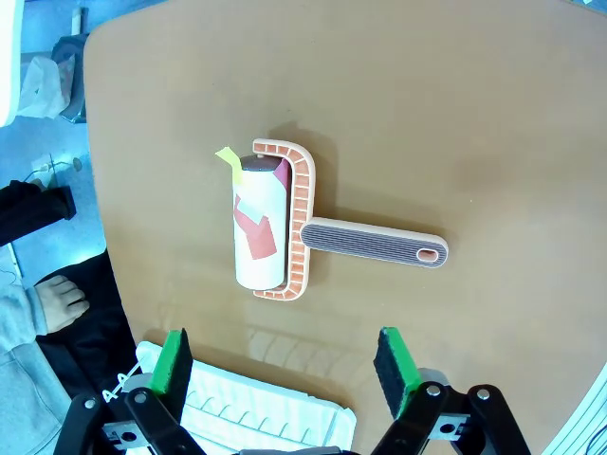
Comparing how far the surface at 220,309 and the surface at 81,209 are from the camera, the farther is the surface at 81,209.
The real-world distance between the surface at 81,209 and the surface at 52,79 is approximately 68.5 centimeters.
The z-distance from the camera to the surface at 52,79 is 61.0 centimeters.
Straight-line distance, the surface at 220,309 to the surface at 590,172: 40.2 centimeters.
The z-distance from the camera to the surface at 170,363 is 13.7 centimeters.
